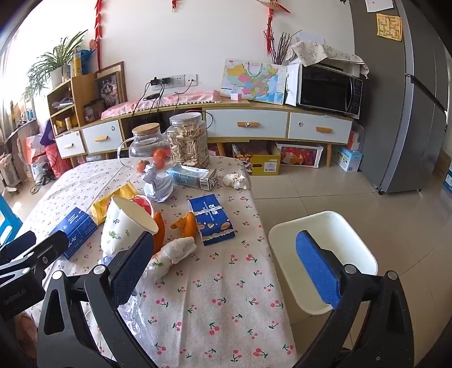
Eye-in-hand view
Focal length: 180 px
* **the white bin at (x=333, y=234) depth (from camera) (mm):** 401
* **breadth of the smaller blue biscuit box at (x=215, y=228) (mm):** 54
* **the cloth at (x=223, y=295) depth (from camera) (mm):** 207
